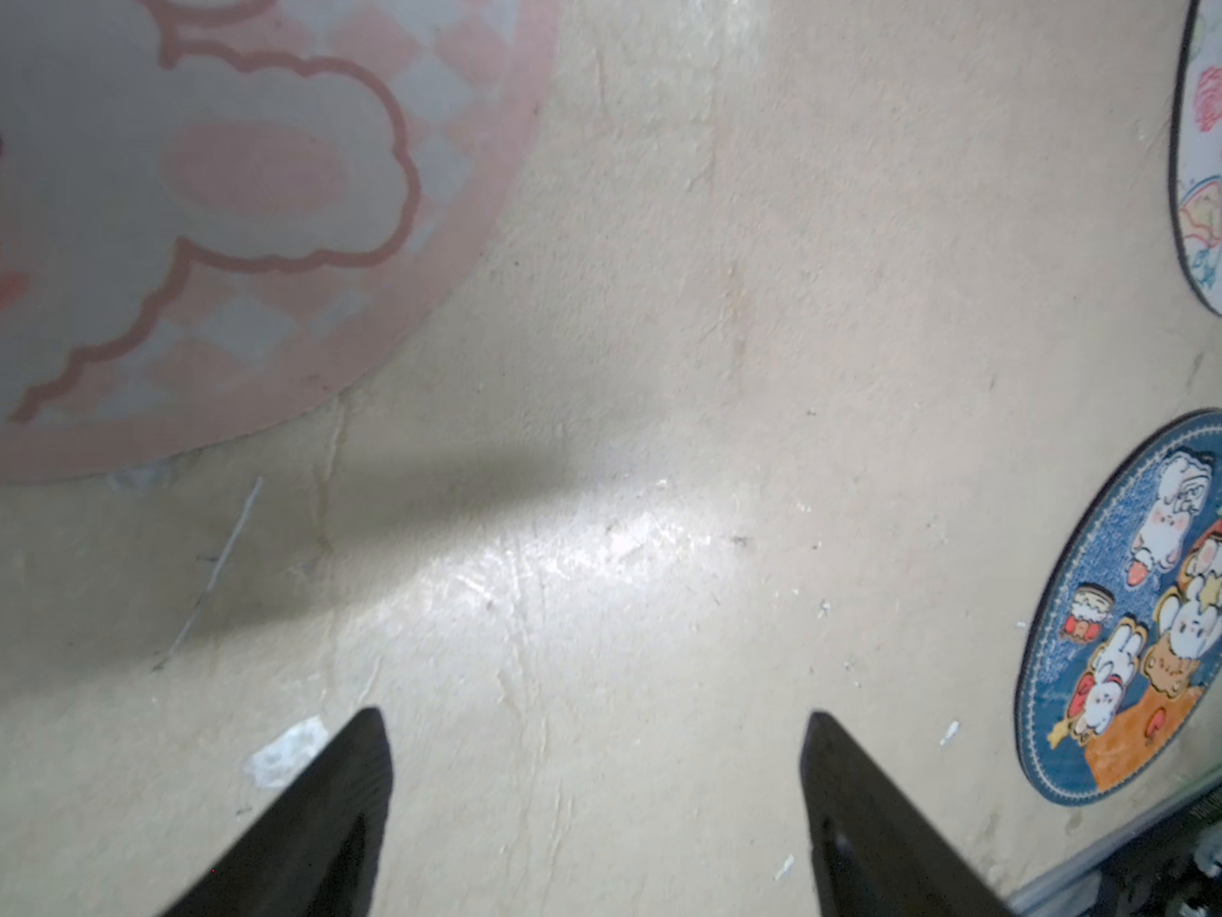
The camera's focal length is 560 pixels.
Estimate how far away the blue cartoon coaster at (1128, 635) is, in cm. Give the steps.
Actual size ≈ 17.5 cm
Opposite edges: (1067, 803), (1215, 410)
Size in pixels = sqrt((1215 - 1067)^2 + (803 - 410)^2) = 420 px
Distance from the camera = focal length * actual size / size in pixels = 560 * 17.5 / 420 = 23.3 cm
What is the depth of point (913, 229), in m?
0.151
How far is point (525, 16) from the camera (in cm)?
10.4
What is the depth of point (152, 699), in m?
0.106
